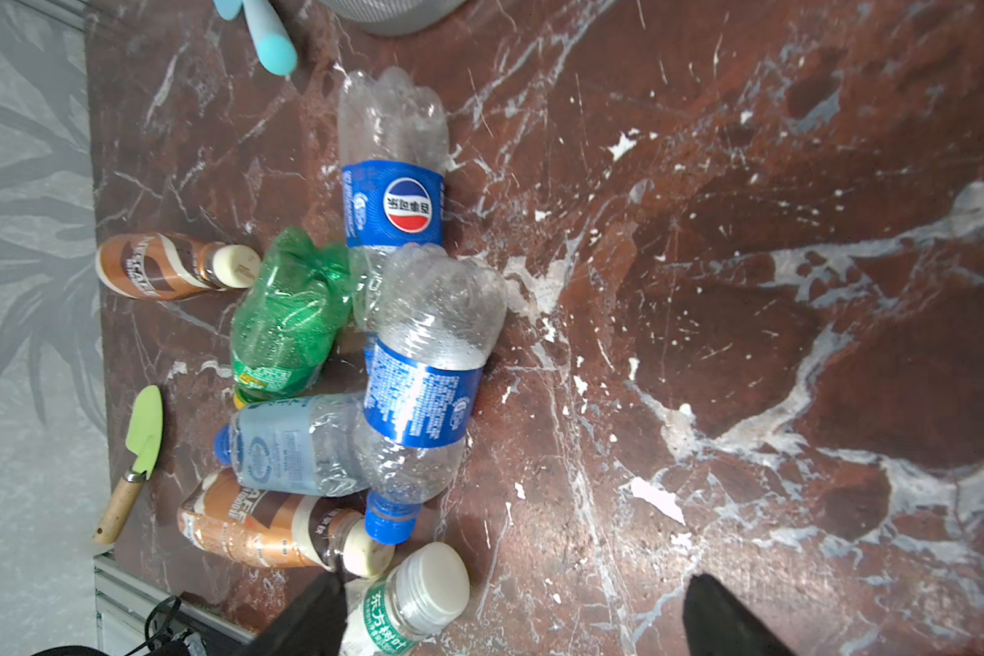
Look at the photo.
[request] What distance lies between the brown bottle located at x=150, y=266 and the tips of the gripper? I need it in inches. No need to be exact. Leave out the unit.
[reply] 16
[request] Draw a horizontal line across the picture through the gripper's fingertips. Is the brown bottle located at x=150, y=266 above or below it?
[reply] above
